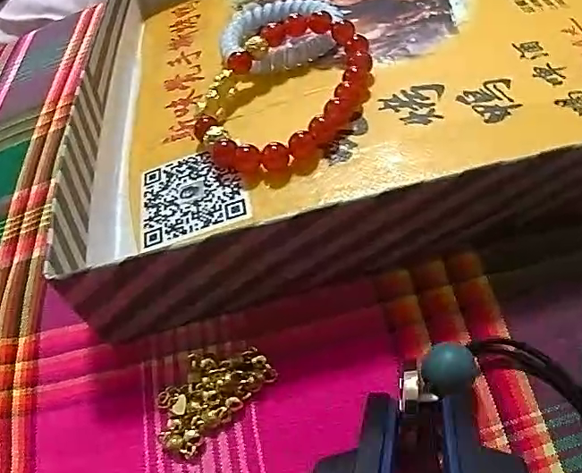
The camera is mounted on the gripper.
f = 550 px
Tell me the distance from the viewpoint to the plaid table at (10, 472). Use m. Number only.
0.14
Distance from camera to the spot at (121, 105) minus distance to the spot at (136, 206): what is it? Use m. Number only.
0.04
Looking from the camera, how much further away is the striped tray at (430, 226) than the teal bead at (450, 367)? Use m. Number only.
0.03
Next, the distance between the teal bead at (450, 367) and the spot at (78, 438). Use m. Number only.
0.11
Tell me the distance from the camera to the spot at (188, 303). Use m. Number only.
0.15
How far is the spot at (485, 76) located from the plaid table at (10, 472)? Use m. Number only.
0.21
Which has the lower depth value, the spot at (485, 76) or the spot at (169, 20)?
spot at (485, 76)
